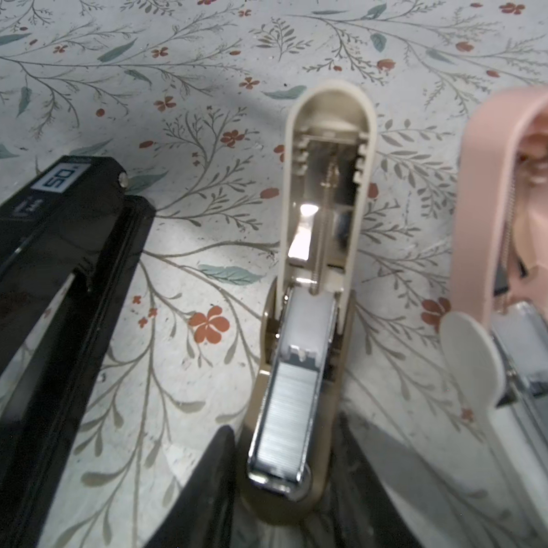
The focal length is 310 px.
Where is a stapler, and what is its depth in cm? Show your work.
Pixel: (283, 446)
Opposite edges: (273, 523), (341, 81)
Apparent size = sqrt((341 - 273)^2 + (523 - 81)^2) = 447 px
True size: about 10.8 cm
Distance = focal length * true size / apparent size = 310 * 10.8 / 447 = 7.5 cm
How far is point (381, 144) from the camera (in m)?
0.162
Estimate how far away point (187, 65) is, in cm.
21.6
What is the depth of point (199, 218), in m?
0.148
